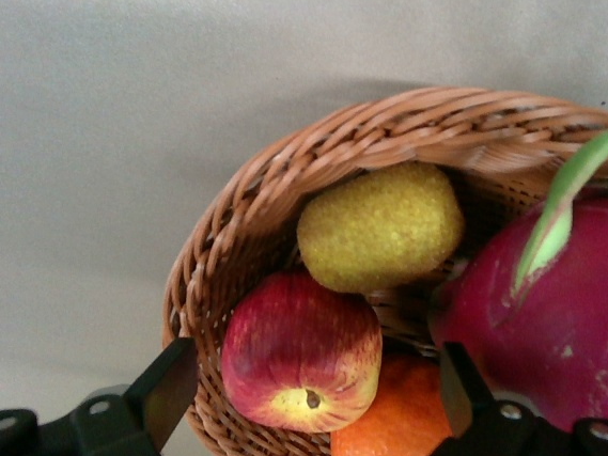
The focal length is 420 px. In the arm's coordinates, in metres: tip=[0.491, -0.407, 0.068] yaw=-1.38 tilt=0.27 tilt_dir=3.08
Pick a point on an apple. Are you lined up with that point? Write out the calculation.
Apple: at (301, 351)
Where the gripper would land: (319, 365)
Error right in the image ≈ -0.007 m
Error up in the image ≈ 0.008 m
Image right, in the arm's axes = (cos(yaw), sin(yaw)) = (cos(-1.38), sin(-1.38)) = (0.190, -0.982)
Image up, in the arm's axes = (-sin(yaw), cos(yaw)) = (0.982, 0.190)
Move = error right * image right + error up * image up = -0.007 * (0.190, -0.982) + 0.008 * (0.982, 0.190) = (0.007, 0.008) m
Goal = tip + move = (0.491, -0.407) + (0.007, 0.008) = (0.498, -0.399) m
Length of the move = sqrt(0.007^2 + 0.008^2) = 0.011 m
Lined up (within 0.02 m)? 0.011 < 0.02, so yes
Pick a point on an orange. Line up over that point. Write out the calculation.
Orange: at (401, 425)
Where the gripper would land: (319, 365)
Error right in the image ≈ 0.034 m
Error up in the image ≈ -0.040 m
Image right, in the arm's axes = (cos(yaw), sin(yaw)) = (cos(-1.38), sin(-1.38)) = (0.190, -0.982)
Image up, in the arm's axes = (-sin(yaw), cos(yaw)) = (0.982, 0.190)
Move = error right * image right + error up * image up = 0.034 * (0.190, -0.982) + (-0.040) * (0.982, 0.190) = (-0.033, -0.041) m
Goal = tip + move = (0.491, -0.407) + (-0.033, -0.041) = (0.458, -0.448) m
Length of the move = sqrt((-0.033)^2 + (-0.041)^2) = 0.053 m
Lined up already (within 0.02 m)? 0.053 >= 0.02, so no
